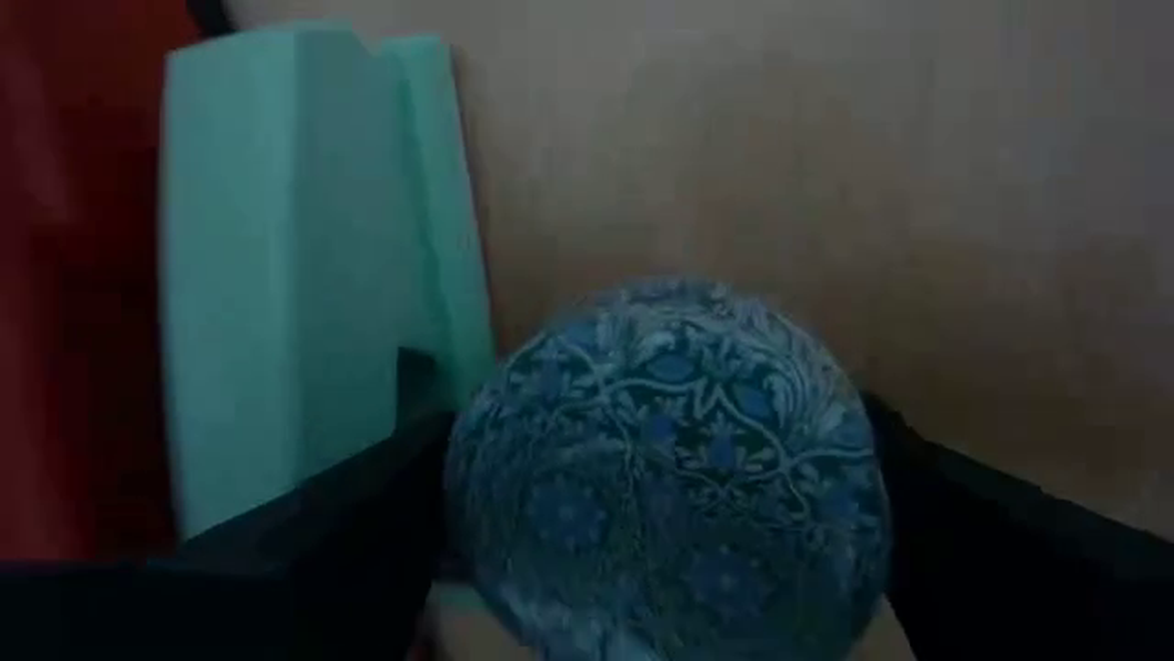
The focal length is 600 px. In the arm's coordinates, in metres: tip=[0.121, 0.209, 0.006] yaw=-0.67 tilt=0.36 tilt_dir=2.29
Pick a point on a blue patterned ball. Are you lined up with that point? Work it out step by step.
Blue patterned ball: pixel (664, 465)
Going straight down, the gripper lands at: (647, 434)
Error right in the picture ≈ 0.010 m
Error up in the picture ≈ 0.013 m, after correcting for the viewing angle (in raw pixels, the point is below the landing spot)
Picture right, in the arm's axes = (cos(yaw), sin(yaw)) = (cos(-0.67), sin(-0.67)) = (0.784, -0.621)
Picture up, in the arm's axes = (-sin(yaw), cos(yaw)) = (0.621, 0.784)
Move = error right × picture right + error up × picture up = 0.010 × (0.784, -0.621) + 0.013 × (0.621, 0.784) = (0.016, 0.004) m
Target = tip + move = (0.121, 0.209) + (0.016, 0.004) = (0.137, 0.213) m
Length of the move = √(0.016² + 0.004²) = 0.016 m
Lined up (within 0.02 m)? 0.016 < 0.02, so yes
